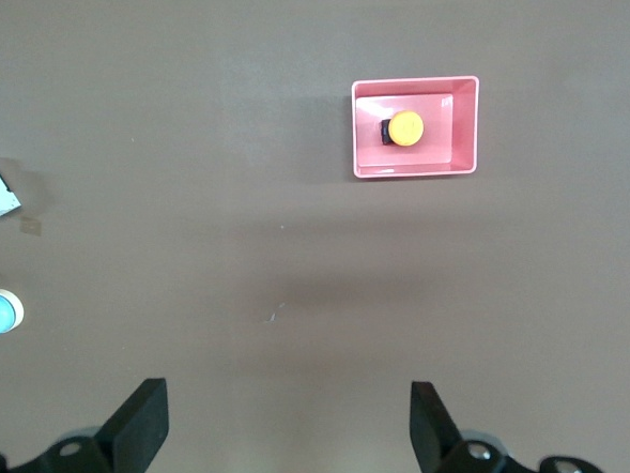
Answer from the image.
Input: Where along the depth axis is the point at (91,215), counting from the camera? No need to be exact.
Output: 58 centimetres
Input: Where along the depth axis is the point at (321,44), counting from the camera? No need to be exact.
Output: 53 centimetres
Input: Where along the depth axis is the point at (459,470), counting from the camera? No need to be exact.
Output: 10 centimetres
